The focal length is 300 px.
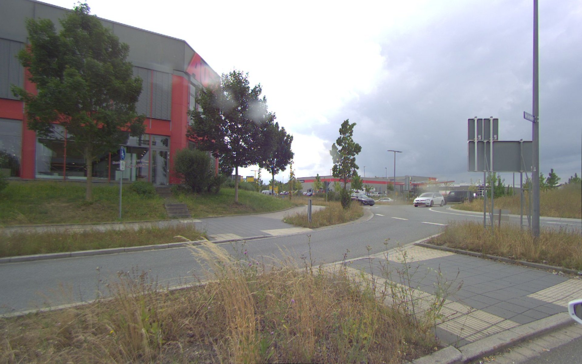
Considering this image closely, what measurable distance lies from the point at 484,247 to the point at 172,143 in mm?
21076

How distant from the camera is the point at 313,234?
33.7 feet

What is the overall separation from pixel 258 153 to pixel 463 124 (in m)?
12.8

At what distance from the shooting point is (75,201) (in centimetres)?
1387

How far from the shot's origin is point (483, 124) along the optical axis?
29.3ft

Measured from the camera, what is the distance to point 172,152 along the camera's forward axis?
73.5ft

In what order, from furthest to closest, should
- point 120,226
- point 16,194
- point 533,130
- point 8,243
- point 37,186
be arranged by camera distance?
point 37,186, point 16,194, point 120,226, point 533,130, point 8,243

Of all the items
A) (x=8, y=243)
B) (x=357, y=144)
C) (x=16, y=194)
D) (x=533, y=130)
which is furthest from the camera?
(x=357, y=144)

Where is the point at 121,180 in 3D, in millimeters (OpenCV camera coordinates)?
(-11895, -282, 20631)

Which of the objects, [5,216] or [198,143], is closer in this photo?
[5,216]

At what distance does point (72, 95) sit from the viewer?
13.0m

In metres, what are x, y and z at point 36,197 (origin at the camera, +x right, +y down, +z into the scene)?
(-11.83, 0.58, 13.77)

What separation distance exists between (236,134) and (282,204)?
659 cm

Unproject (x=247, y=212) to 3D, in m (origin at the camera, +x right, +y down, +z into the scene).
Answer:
(-2.58, 1.53, 16.74)

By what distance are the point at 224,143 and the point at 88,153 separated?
656 cm

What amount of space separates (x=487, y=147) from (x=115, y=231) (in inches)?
457

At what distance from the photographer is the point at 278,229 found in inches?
448

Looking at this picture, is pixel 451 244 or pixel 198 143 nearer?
pixel 451 244

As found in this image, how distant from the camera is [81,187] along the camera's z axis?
56.2 feet

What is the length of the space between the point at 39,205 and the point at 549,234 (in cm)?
1809

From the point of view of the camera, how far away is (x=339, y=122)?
2035 cm

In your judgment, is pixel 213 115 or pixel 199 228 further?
pixel 213 115

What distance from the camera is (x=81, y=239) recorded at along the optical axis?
7535mm
